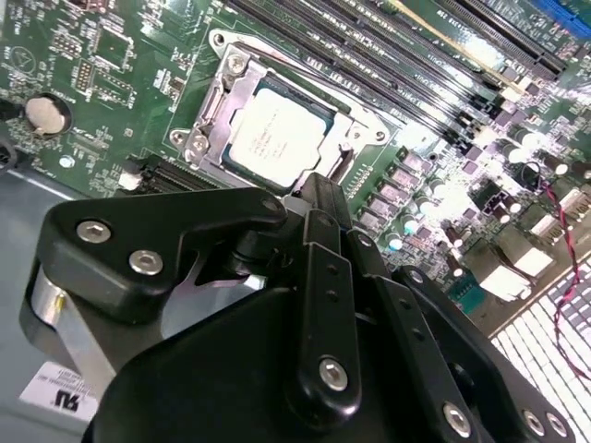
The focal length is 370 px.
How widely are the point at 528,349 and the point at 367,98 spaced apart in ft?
0.51

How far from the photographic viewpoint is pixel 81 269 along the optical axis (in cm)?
6.8

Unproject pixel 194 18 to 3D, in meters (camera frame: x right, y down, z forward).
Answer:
(-0.048, -0.095, 0.172)

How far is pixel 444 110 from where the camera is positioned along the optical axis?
0.18 metres

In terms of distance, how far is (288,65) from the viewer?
0.18 meters

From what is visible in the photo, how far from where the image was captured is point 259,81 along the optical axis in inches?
7.06

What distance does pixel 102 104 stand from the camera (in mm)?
195

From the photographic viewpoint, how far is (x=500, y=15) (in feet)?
0.54

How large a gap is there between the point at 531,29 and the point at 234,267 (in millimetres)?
173

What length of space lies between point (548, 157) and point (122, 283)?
8.57 inches

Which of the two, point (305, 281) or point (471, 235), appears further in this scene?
point (471, 235)

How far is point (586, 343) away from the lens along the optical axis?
16.5cm

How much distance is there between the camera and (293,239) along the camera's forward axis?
11.6cm

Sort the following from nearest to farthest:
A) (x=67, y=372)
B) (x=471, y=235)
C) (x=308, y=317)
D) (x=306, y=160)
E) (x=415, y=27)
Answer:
1. (x=308, y=317)
2. (x=67, y=372)
3. (x=415, y=27)
4. (x=306, y=160)
5. (x=471, y=235)

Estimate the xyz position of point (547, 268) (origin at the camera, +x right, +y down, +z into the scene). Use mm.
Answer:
(139, 27, 198)

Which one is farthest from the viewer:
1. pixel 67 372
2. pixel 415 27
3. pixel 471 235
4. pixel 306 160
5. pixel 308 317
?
pixel 471 235

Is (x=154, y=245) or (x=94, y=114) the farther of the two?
(x=94, y=114)

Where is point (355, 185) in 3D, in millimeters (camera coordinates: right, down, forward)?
(35, -19, 211)

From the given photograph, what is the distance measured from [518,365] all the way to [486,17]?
0.17 meters

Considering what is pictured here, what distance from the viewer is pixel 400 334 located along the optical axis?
8.4 centimetres

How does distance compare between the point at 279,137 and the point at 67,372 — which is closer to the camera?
the point at 67,372

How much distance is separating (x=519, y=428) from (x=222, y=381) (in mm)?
65

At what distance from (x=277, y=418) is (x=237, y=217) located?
5.5 cm
